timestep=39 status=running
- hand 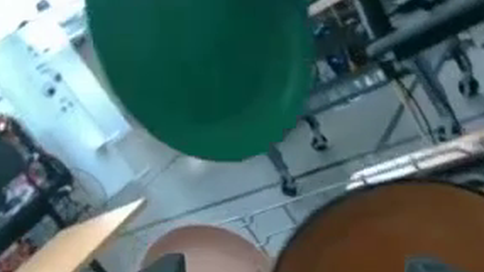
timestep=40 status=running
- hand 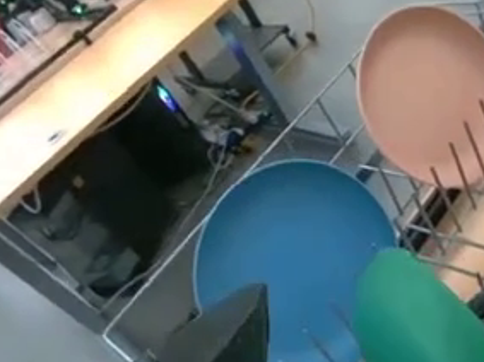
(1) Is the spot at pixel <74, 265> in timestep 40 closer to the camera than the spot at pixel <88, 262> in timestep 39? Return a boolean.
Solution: false
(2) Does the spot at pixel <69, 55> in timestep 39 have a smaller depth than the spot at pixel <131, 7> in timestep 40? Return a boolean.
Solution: false
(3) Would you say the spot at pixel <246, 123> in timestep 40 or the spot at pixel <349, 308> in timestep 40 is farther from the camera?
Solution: the spot at pixel <246, 123> in timestep 40
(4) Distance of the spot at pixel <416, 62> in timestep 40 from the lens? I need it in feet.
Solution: 2 ft
